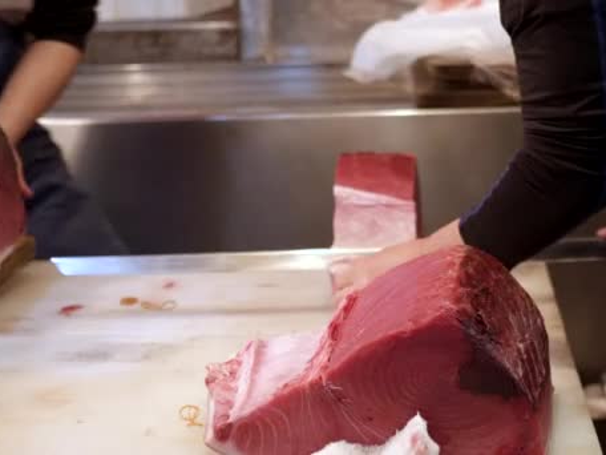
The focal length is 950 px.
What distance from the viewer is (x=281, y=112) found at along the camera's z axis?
2030 millimetres

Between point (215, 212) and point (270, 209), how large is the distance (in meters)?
0.12

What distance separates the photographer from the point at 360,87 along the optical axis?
7.28 feet

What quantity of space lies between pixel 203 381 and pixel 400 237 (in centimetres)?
59

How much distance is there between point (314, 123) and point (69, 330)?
2.95 ft

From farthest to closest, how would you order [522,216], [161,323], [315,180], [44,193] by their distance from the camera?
[315,180] → [44,193] → [161,323] → [522,216]

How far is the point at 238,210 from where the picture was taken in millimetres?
2062

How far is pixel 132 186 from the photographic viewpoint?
2058mm

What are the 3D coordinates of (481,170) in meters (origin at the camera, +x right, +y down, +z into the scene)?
(0.37, -0.12, 1.98)

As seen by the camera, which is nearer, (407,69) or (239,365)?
(239,365)

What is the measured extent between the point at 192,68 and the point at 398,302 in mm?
1537

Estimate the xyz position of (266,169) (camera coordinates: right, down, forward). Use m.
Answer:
(-0.08, -0.12, 2.04)

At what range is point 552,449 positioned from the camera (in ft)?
3.01

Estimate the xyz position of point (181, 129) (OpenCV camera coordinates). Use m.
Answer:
(-0.26, -0.21, 2.01)

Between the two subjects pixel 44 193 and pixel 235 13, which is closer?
pixel 44 193

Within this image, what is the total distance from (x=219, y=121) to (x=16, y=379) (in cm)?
100

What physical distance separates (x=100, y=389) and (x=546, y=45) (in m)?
0.61

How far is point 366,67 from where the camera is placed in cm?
205

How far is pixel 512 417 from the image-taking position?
2.81 feet

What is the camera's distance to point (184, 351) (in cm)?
117

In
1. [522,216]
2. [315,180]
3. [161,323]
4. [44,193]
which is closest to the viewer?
[522,216]

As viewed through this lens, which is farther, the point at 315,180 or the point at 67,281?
the point at 315,180

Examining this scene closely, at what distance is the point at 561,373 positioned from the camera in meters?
1.07
